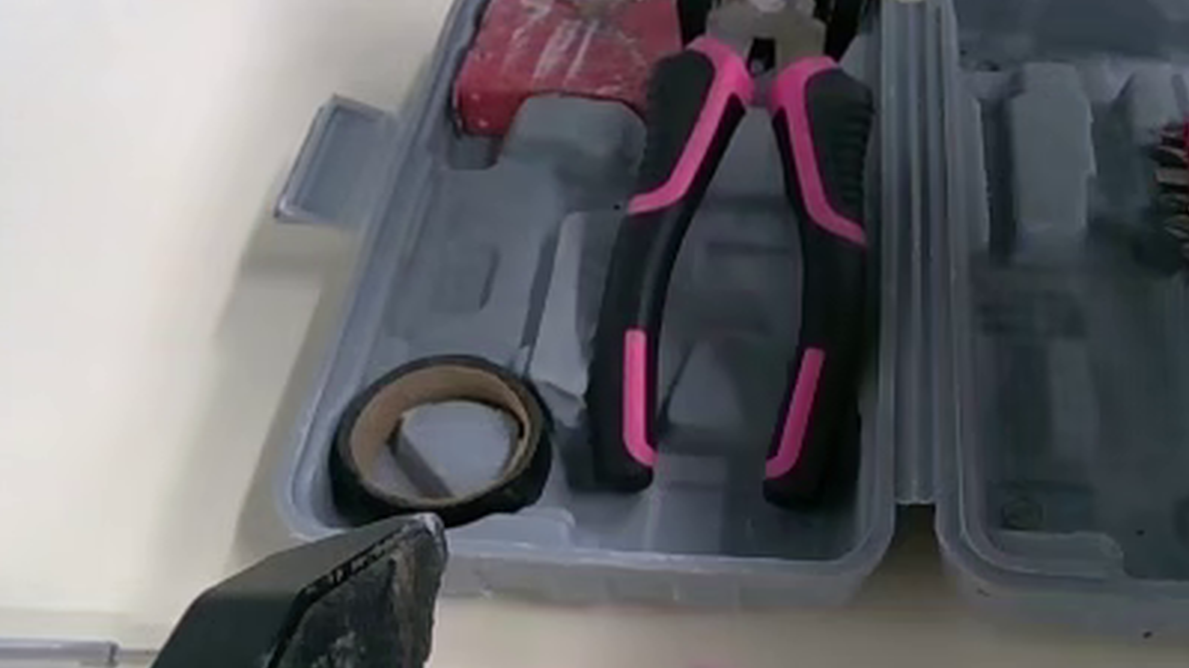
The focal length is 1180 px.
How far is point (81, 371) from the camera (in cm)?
25.1
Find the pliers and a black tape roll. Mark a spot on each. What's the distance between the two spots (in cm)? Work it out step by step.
Pliers: at (701, 87), depth ≈ 24.8 cm
Black tape roll: at (436, 380), depth ≈ 23.6 cm
Gap across the image ≈ 8.2 cm
Depth gap = 24.8 − 23.6 = 1.2 cm
Total distance = √(gap across the image² + depth gap²) = √(8.2² + 1.2²) = 8.3 cm
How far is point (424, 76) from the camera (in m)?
0.289
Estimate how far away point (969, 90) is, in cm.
29.0
